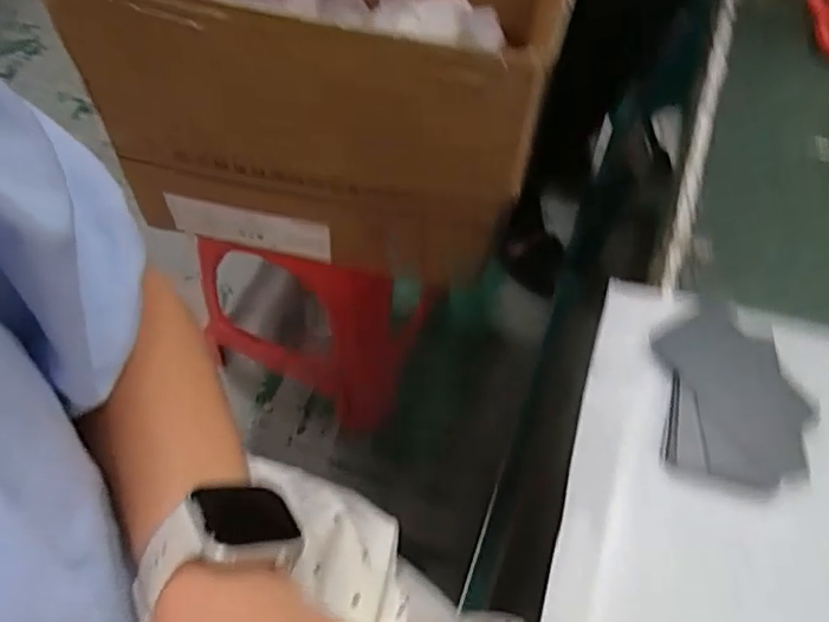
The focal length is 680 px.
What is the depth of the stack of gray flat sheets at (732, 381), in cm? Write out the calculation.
Edges: (727, 302), (728, 482)
True span ≈ 10.1 cm
Apparent span = sqrt((728 - 727)^2 + (482 - 302)^2) = 180 px
Depth = focal length * true span / apparent span = 680 * 10.1 / 180 = 38.2 cm
